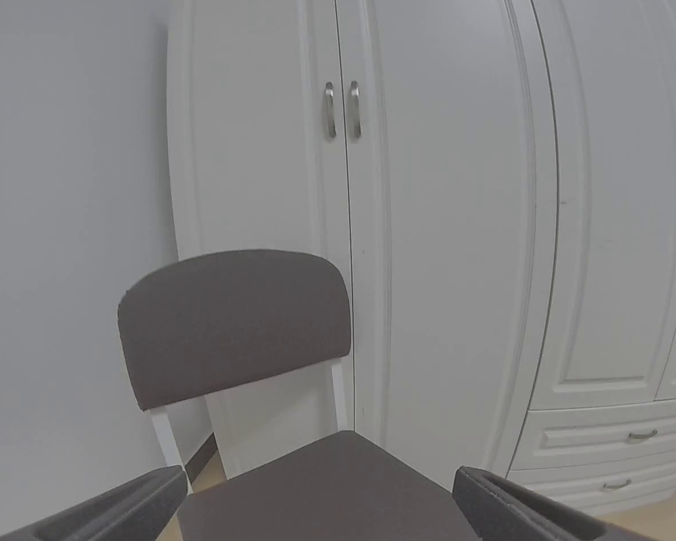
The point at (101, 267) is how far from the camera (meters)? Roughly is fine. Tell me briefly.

The estimated depth of the point at (101, 267) from the camera is 0.61 meters.

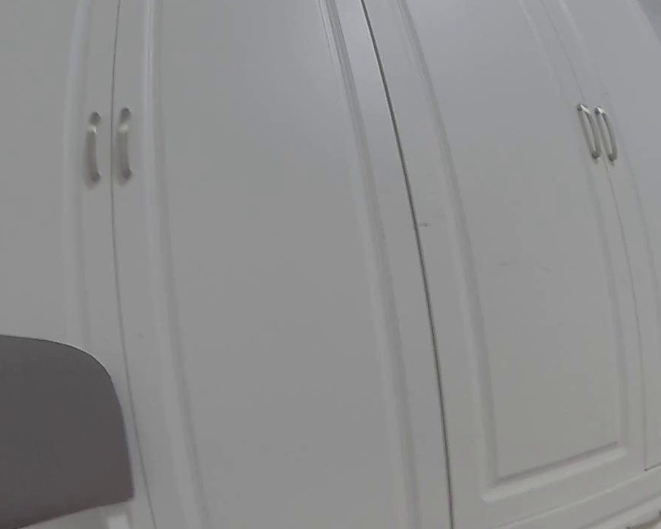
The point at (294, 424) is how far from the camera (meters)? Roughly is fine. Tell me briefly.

The estimated depth of the point at (294, 424) from the camera is 0.45 meters.

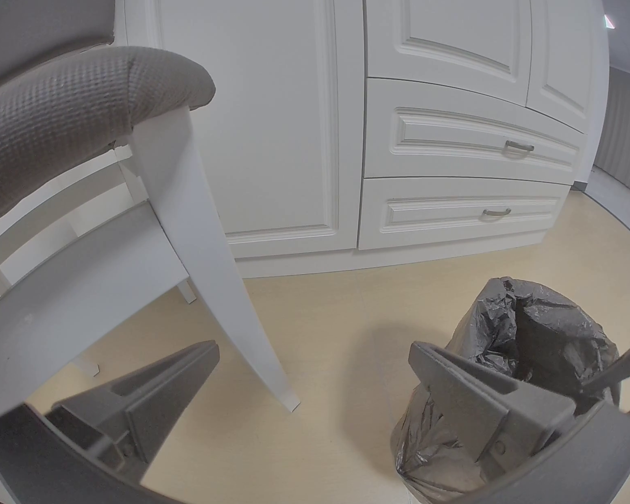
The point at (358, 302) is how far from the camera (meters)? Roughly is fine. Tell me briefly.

The estimated depth of the point at (358, 302) from the camera is 0.49 meters.

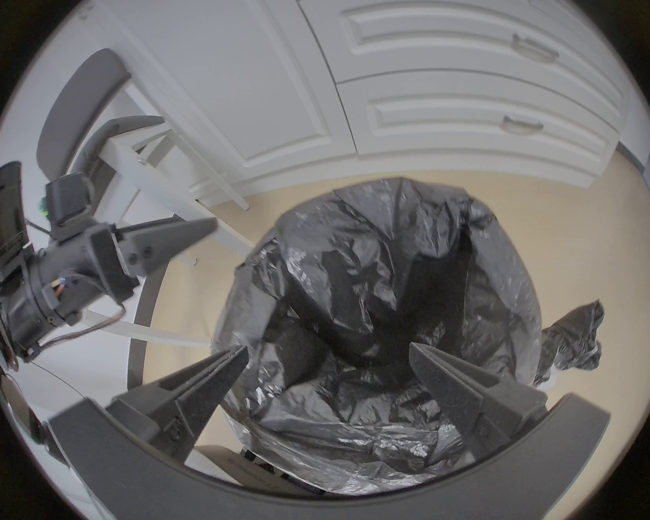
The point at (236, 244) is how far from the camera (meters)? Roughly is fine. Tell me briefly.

The estimated depth of the point at (236, 244) from the camera is 0.29 meters.

